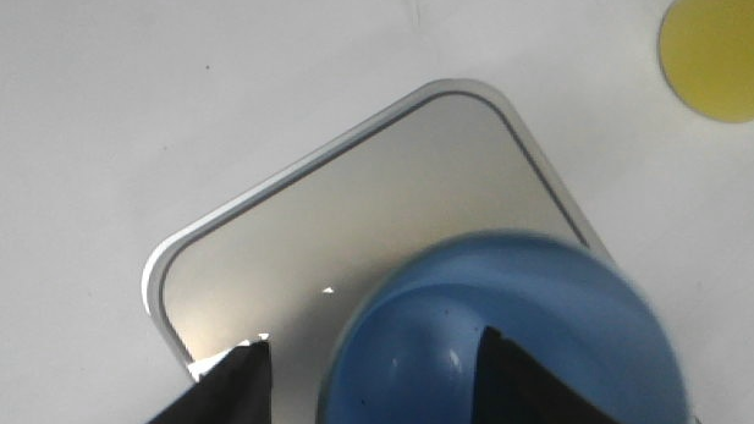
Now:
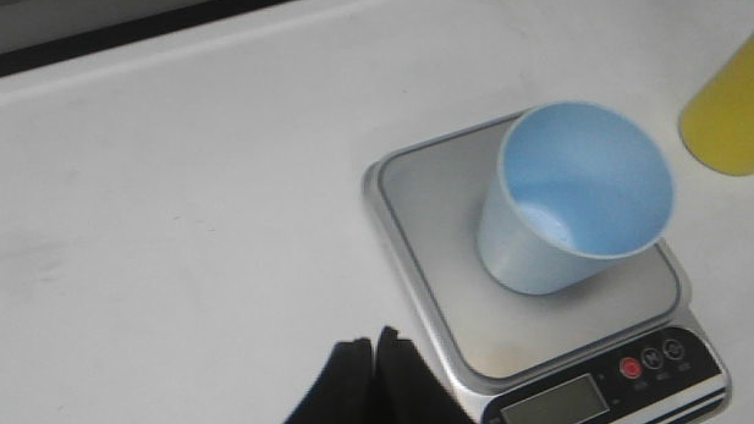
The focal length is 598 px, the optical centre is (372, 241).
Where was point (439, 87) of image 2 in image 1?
[268, 46]
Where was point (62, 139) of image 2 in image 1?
out of view
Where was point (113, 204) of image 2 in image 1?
out of view
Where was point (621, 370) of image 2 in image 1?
out of view
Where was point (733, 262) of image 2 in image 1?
[745, 267]
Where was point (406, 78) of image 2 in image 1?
[208, 39]
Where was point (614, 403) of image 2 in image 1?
out of view
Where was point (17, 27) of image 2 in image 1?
out of view
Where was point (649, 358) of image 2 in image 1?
out of view
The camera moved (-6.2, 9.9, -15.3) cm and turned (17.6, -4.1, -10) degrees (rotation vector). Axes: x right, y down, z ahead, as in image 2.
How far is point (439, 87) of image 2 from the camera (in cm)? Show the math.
Same point in image 1: (268, 46)
Lens distortion: small
Without the rotation = (268, 46) rotated by (-17.6, 4.1, 10) degrees = (334, 226)
Shift in y = 226 - 87 = 139 px
Pixels from centre = 226 - 241 = -15 px
Depth = (focal length * move down - pixels from centre * move ahead) / shift = (598 * 9.9 - (-15) * (-15.3)) / 139 = (5920.2 - 229.5) / 139 = 5690.7 / 139 = 40.9 cm
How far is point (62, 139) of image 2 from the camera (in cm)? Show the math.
Same point in image 1: out of view, so can't triangulate
Depth ≈ 37.3 cm
